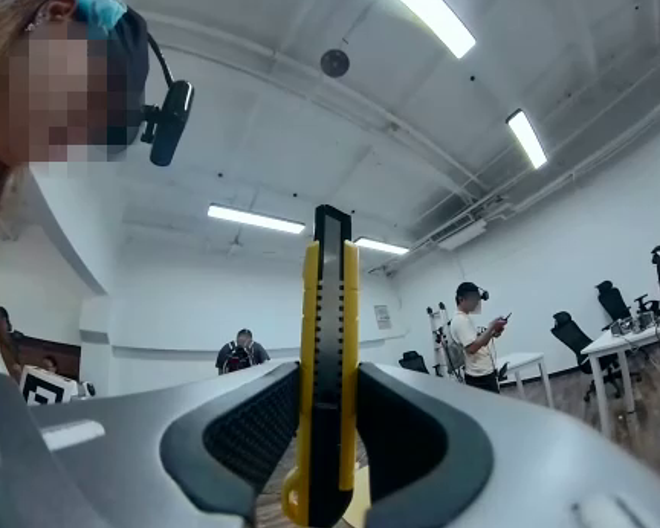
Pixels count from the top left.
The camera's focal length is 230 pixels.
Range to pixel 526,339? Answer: about 2.91 m
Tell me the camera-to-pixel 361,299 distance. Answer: about 4.71 m
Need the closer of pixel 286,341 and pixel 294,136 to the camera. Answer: pixel 294,136
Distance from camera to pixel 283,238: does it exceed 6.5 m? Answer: no
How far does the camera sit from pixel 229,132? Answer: about 2.07 m
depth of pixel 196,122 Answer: about 1.89 m
